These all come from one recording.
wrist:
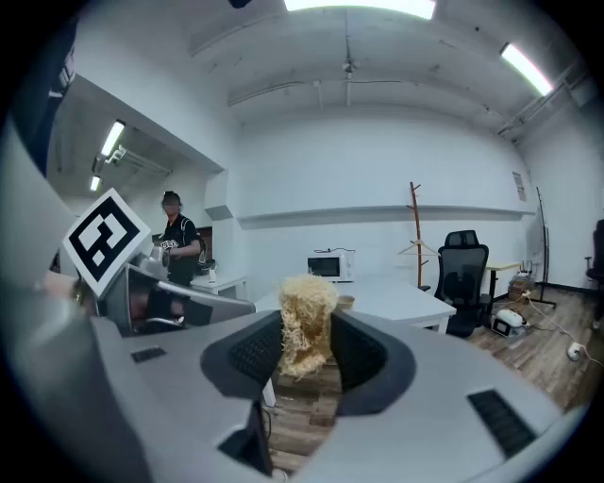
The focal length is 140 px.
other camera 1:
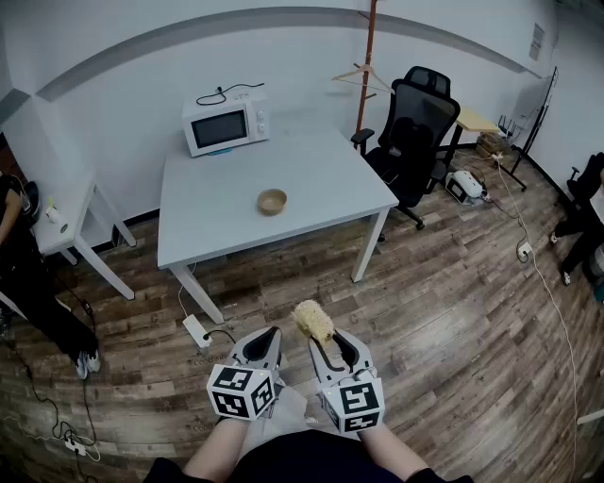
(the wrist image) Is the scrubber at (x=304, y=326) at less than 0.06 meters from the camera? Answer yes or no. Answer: No
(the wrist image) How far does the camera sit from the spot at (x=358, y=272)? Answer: Approximately 1.55 meters
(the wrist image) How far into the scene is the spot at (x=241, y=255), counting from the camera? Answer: Approximately 1.82 meters
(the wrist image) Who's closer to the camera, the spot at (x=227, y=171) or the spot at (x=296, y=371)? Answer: The spot at (x=296, y=371)
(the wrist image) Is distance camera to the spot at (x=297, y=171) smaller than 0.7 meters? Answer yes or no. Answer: No
